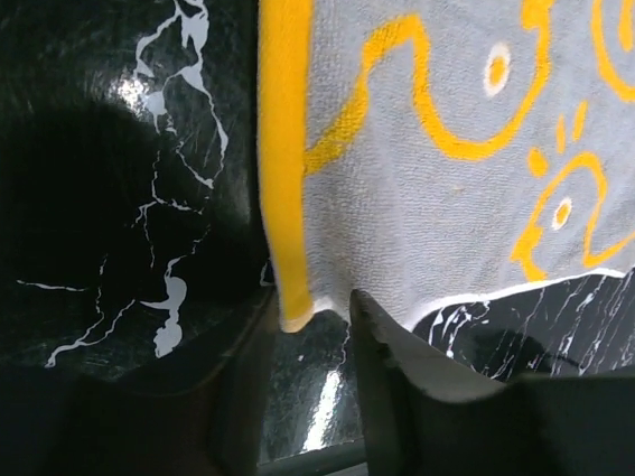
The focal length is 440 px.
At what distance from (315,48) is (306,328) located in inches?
3.91

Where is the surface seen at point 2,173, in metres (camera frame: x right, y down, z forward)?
(-0.070, -0.015, 0.097)

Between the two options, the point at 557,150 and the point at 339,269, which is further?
the point at 557,150

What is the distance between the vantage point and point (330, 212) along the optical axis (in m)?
0.15

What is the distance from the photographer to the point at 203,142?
0.12 meters

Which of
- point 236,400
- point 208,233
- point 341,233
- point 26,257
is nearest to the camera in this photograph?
point 236,400

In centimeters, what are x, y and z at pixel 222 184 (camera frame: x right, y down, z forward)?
(-2.8, -1.6, 12.8)

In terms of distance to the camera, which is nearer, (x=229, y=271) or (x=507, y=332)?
(x=229, y=271)

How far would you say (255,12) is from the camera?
0.12 metres

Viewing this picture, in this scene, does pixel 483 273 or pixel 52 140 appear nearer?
pixel 52 140

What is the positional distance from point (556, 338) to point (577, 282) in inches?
1.81

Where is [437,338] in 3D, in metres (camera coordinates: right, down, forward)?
(0.062, 0.052, 0.225)

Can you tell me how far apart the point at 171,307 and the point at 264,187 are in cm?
4.6

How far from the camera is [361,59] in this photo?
0.444 ft

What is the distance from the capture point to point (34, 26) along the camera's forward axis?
0.299 feet

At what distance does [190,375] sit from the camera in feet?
0.24

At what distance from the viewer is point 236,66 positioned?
11.8cm

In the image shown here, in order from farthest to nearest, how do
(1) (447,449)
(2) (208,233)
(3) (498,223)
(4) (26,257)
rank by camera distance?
(3) (498,223) > (2) (208,233) > (4) (26,257) > (1) (447,449)

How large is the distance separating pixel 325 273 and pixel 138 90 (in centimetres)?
8.4

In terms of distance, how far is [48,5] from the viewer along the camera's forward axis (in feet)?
0.30

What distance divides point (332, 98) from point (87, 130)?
69mm

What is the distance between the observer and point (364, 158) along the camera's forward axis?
0.15 m

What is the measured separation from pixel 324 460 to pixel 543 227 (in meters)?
0.17
